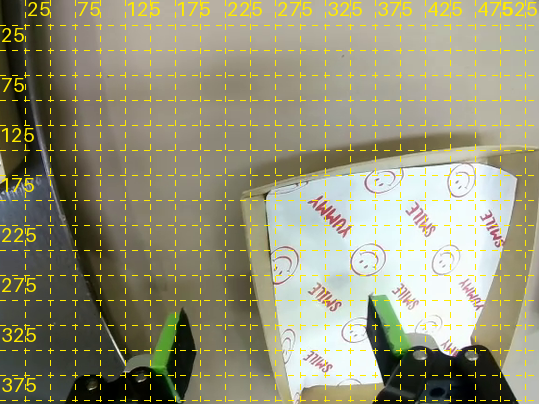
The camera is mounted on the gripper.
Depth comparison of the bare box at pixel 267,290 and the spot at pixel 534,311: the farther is the spot at pixel 534,311.
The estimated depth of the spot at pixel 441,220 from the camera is 15.8 cm.
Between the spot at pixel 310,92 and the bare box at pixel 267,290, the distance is 8.8 cm.
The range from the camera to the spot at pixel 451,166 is 14.9 cm.
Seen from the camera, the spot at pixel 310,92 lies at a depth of 14.1 cm.
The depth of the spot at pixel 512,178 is 14.1 cm.
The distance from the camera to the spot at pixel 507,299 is 15.6 cm.
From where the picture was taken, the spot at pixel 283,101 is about 14.2 cm away.
